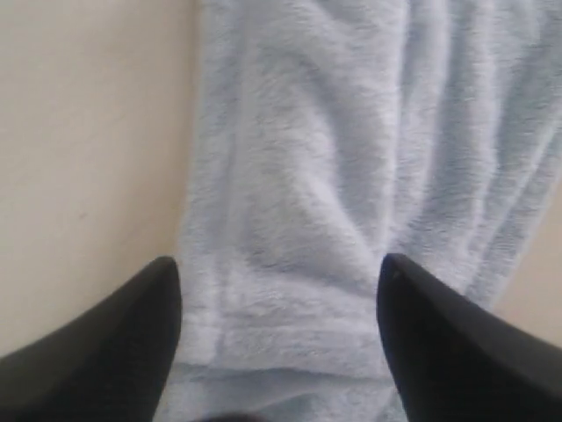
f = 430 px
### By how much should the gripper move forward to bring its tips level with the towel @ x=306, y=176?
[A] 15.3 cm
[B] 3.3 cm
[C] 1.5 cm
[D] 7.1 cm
[D]

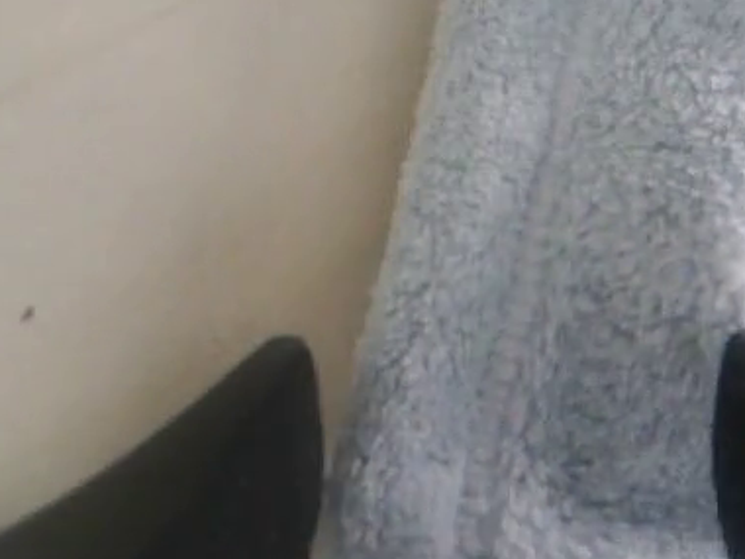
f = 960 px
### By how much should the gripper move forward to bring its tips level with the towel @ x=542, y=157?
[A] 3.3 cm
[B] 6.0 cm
[A]

